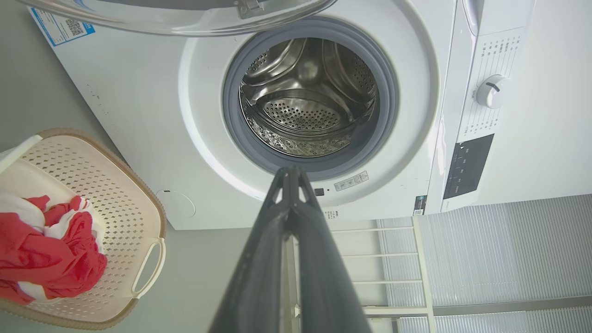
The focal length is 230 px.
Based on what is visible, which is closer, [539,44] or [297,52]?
[539,44]

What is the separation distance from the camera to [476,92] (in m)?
0.40

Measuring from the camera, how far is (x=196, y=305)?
31.41 inches

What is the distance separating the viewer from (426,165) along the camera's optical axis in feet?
1.61

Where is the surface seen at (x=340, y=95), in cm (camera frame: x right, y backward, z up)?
(16.4, -79.9, 23.0)

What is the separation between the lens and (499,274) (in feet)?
5.05

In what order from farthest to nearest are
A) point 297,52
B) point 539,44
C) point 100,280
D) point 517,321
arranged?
point 517,321, point 297,52, point 100,280, point 539,44

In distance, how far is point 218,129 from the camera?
50.2 centimetres

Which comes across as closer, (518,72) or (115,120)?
(518,72)

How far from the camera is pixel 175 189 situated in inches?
23.57

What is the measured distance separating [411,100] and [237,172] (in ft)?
1.36

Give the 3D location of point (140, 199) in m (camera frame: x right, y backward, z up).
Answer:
(-0.324, -0.480, -0.082)

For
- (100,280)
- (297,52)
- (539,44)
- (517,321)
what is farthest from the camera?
(517,321)

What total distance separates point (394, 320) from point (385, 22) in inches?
80.34

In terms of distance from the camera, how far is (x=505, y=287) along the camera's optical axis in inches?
59.63

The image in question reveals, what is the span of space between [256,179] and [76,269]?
1.231 feet

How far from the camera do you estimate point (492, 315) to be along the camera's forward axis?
1.52 m

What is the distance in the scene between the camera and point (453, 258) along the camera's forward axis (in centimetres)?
167.2

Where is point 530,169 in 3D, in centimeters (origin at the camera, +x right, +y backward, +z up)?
(56.5, -51.6, -2.3)

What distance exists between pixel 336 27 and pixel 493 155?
0.44m

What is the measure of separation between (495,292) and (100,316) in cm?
222.9

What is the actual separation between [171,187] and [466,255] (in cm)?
202.8

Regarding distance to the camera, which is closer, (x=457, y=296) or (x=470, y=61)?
(x=470, y=61)
